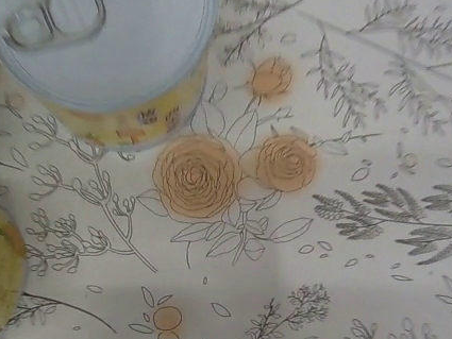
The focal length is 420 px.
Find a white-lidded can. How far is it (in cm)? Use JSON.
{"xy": [107, 46], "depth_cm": 12.9}
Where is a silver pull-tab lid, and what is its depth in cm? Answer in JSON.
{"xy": [63, 14], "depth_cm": 12.9}
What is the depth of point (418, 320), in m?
0.187
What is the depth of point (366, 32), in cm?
19.0
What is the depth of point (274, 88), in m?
0.190
